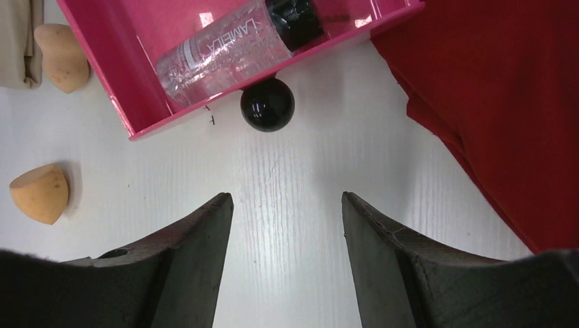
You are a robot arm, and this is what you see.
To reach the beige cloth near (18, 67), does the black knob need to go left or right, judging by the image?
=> left
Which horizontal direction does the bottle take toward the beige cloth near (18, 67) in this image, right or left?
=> left
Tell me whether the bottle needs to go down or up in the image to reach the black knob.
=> down
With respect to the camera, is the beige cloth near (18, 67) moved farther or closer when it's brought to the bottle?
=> closer
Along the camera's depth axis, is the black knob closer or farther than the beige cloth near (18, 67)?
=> closer
